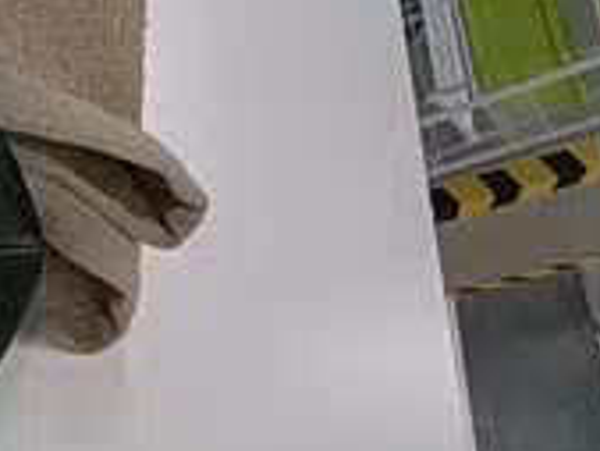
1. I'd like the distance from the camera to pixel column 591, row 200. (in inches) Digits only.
94.6
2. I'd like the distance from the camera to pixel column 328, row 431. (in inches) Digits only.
14.0
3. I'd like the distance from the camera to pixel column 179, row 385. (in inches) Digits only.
10.8
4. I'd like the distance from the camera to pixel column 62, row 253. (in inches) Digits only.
9.0
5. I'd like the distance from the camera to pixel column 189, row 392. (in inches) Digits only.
10.9
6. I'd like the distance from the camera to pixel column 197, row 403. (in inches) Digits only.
11.0
